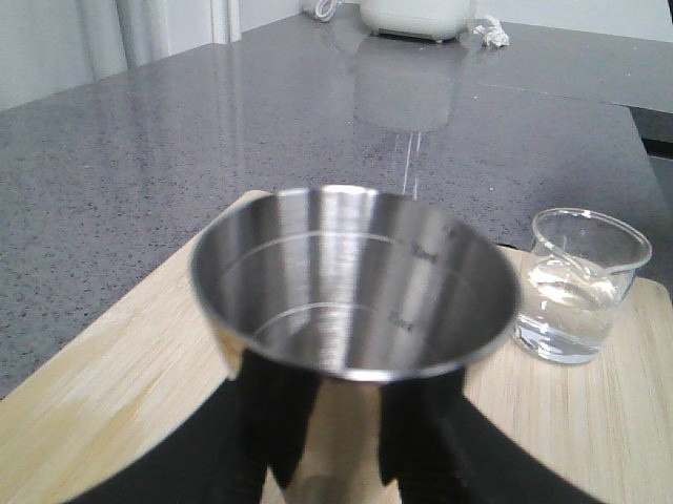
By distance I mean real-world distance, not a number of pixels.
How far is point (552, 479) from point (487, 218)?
13.83 inches

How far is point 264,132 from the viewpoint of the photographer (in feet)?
1.731

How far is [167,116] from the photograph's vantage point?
54.9 centimetres

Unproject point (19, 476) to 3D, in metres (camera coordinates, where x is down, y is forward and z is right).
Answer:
(0.086, 0.183, -0.111)

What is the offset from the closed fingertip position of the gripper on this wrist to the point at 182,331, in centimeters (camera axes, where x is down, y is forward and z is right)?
(1.5, 13.4, -7.4)

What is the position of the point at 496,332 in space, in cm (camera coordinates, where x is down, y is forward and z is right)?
(1.4, 7.3, 2.2)

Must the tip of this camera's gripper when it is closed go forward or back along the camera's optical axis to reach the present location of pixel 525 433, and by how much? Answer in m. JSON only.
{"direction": "forward", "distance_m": 0.099}

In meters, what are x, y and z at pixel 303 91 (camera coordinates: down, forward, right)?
(-0.176, 0.654, -0.043)

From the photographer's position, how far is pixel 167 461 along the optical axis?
6.9 centimetres

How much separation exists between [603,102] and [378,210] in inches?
28.51

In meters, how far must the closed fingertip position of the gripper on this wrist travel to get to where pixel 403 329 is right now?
0.026

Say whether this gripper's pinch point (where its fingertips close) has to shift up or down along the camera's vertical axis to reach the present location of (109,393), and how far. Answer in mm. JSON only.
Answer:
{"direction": "down", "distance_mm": 34}

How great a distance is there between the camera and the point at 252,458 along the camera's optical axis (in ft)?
0.257

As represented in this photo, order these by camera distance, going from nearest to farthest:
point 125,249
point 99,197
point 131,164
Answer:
point 125,249 → point 99,197 → point 131,164

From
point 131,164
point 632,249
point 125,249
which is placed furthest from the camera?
point 131,164

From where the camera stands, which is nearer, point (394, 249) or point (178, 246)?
point (394, 249)

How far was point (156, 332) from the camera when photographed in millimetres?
249

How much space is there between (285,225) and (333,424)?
0.039 metres

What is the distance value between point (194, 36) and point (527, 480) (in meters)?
0.840

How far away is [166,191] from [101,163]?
7.8 centimetres

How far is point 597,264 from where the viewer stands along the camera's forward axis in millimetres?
243

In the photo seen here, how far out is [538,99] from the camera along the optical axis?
69.9 cm

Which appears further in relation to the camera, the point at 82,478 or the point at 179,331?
the point at 179,331

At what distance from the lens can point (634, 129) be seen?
0.616m

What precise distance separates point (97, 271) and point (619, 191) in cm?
42.7

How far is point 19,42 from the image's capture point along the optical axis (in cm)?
53.8

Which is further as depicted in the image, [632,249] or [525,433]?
[632,249]
